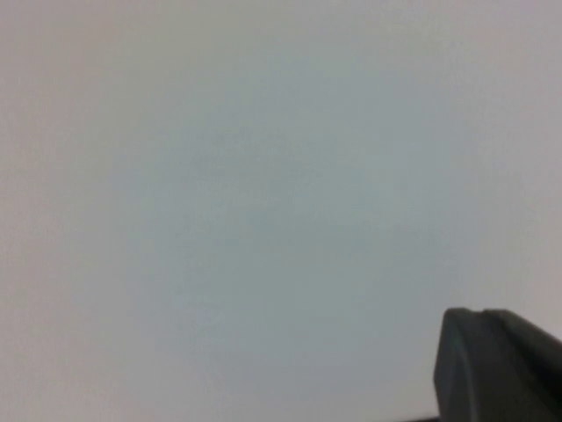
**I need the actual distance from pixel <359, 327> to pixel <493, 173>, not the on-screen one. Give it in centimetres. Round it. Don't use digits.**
Twenty-two centimetres

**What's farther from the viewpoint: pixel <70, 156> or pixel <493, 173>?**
Pixel <493, 173>

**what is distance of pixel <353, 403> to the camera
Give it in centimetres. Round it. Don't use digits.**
Sixty-four centimetres

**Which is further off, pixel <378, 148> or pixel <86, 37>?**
Pixel <378, 148>

